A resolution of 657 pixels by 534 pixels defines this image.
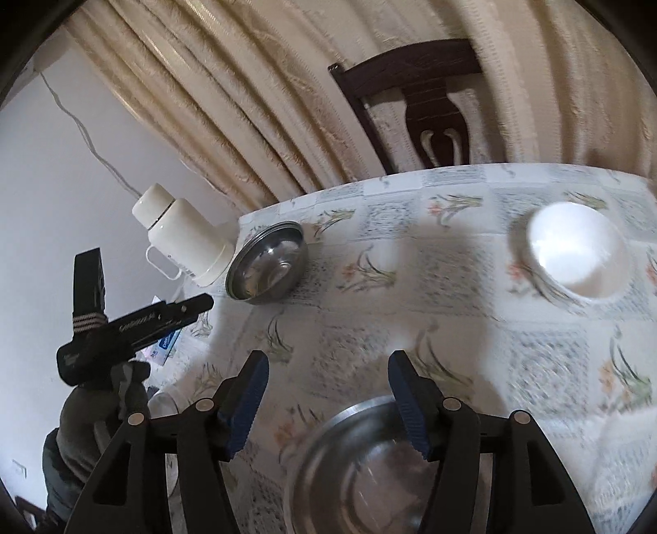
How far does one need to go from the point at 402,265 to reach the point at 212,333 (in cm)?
32.8

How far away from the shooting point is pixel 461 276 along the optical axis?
9.47 inches

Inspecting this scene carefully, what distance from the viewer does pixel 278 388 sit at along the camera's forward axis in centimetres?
27.1

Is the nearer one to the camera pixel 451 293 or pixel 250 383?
pixel 250 383

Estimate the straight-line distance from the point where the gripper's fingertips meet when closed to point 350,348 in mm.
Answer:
133

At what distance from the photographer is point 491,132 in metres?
0.449

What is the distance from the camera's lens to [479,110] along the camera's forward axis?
0.423 metres

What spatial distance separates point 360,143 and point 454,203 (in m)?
0.462

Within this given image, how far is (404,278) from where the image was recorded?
0.904 feet

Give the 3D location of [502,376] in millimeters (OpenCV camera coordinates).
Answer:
(143, 72, 166)

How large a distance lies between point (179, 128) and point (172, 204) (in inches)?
25.22

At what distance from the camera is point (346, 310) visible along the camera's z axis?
29.2cm

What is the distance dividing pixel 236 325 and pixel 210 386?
10.5 cm

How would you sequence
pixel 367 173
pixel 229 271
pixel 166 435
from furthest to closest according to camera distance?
pixel 367 173, pixel 229 271, pixel 166 435

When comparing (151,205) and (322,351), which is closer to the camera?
(322,351)

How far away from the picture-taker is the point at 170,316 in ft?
0.611

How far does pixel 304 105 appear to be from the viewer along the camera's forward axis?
572 mm

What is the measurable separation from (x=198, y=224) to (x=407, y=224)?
1.311ft

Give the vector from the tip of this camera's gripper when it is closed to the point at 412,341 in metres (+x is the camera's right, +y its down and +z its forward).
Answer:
(0.077, 0.014, 0.100)

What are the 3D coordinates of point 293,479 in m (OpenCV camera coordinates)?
(-0.028, 0.143, 0.149)

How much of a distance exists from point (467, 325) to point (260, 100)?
2.429ft

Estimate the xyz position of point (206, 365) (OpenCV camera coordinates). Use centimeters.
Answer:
(-20.0, 12.4, 36.0)

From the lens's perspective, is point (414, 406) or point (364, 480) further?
point (364, 480)

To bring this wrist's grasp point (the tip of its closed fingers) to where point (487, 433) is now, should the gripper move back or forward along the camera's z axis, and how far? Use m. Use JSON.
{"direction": "back", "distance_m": 0.068}

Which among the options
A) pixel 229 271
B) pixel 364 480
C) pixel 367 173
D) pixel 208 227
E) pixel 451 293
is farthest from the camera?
pixel 367 173

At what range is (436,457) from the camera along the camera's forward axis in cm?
5.9

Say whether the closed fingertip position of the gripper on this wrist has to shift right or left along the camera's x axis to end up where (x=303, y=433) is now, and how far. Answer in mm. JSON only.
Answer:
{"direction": "left", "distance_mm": 29}
